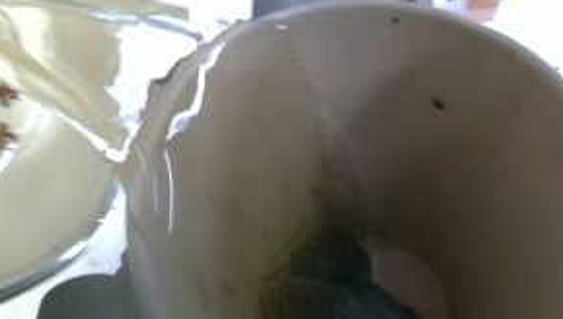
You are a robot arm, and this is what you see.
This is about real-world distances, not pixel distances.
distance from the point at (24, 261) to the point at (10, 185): 1 in.
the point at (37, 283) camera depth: 4 in.
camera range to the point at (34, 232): 5 in.
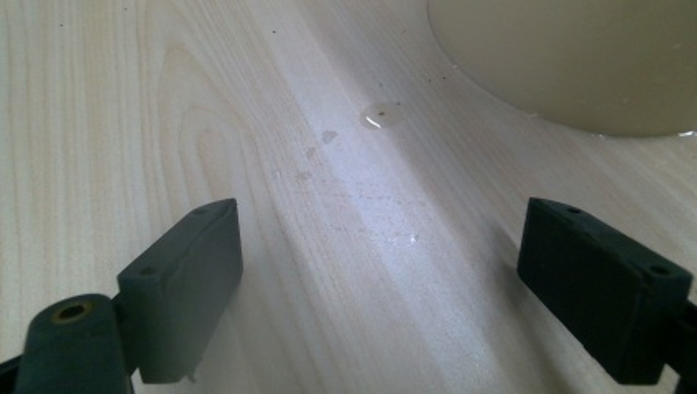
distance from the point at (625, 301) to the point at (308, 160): 4 in.
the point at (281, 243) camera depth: 4 in.
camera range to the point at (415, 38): 6 in.
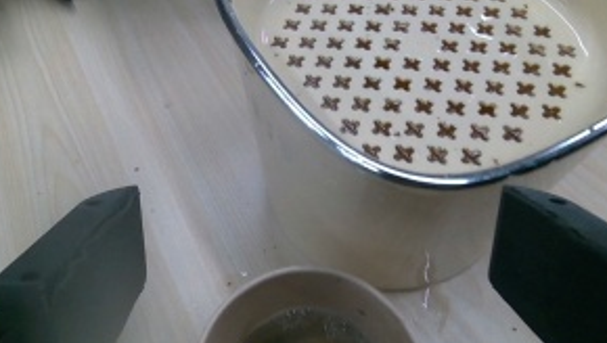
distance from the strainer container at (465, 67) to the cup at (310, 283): 4 in.
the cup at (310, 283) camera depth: 6 in.
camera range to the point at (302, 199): 7 in.
